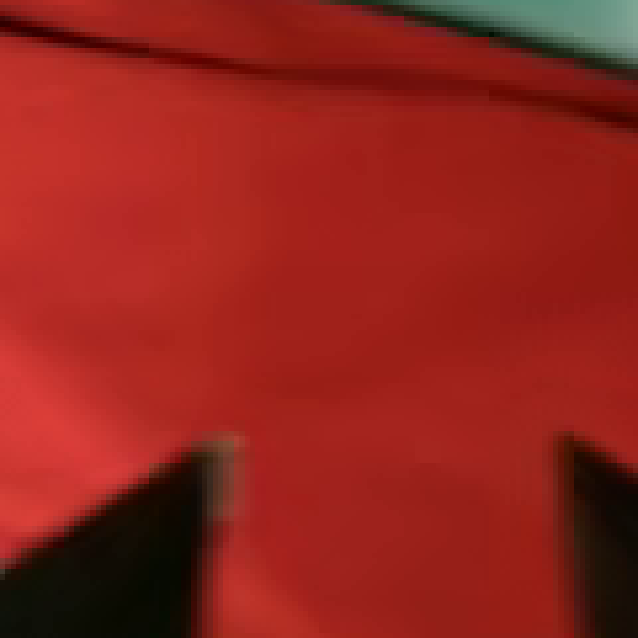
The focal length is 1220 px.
Query: What's the as-the-crow-flies distance from the spot at pixel (66, 619) to the spot at pixel (555, 114)?
A) 172 mm B) 61 mm C) 102 mm D) 36 mm
Result: A
Query: Let me know the depth of the spot at pixel (518, 364).
A) 462 mm B) 281 mm
Result: B
Query: does the spot at pixel (279, 13) exceed 200 mm in distance from the camera
A) Yes B) No
Result: A
Query: Could you work out the distance between the spot at pixel (279, 13) and the spot at pixel (23, 29)?
A) 87 mm B) 46 mm C) 24 mm
Result: A
Query: Tell which is farther away: the spot at pixel (257, 231) or the spot at pixel (550, 220).
A) the spot at pixel (257, 231) B) the spot at pixel (550, 220)
Result: A
Query: How far does the camera sit from the spot at pixel (23, 29)?
A) 336 mm B) 1494 mm C) 709 mm
Result: A
